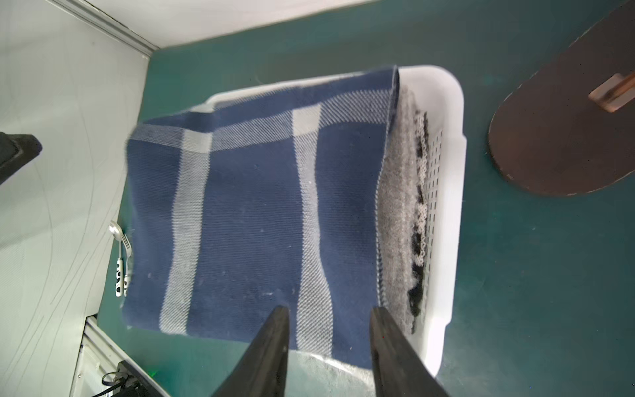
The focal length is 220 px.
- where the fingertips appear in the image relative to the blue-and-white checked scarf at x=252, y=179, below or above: below
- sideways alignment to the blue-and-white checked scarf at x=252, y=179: 72 mm to the left
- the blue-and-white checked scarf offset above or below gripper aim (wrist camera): 3 mm up
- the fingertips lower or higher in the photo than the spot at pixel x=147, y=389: higher
